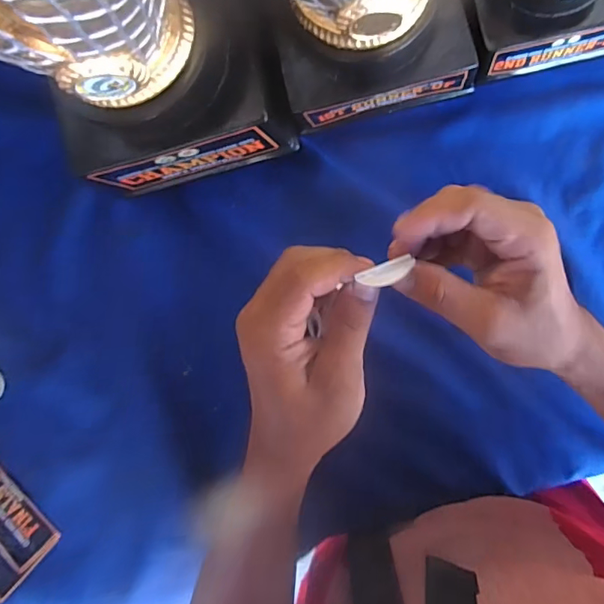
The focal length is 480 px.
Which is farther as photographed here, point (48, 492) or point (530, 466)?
point (48, 492)

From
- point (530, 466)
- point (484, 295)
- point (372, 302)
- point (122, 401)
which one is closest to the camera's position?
point (484, 295)

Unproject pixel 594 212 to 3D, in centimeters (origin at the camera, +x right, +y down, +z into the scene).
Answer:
(26.8, -8.1, 39.5)

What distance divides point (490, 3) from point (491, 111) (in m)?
0.096

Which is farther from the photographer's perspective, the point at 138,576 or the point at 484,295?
the point at 138,576

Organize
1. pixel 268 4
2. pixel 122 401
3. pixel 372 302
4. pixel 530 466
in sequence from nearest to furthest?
pixel 372 302 → pixel 268 4 → pixel 530 466 → pixel 122 401

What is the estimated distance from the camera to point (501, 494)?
1.419 ft

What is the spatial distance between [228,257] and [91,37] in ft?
0.764

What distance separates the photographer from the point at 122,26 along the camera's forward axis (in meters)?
0.259

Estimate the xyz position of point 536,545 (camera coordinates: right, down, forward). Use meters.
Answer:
(0.165, 0.164, 0.344)

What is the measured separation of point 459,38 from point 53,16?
289 millimetres

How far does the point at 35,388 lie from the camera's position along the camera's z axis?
50.9cm

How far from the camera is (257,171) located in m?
0.458

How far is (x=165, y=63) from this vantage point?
0.329 metres

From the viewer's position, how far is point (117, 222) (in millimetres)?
477

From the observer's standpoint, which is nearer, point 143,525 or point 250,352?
point 250,352

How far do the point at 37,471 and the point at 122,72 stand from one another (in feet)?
1.234

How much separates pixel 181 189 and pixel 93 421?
0.220m

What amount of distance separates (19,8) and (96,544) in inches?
17.55

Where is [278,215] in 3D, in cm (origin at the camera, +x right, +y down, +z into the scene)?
(-1.9, -8.4, 44.7)

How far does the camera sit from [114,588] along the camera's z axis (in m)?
0.502

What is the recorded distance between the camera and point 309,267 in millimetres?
255

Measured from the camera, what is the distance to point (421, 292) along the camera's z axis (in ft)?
0.832
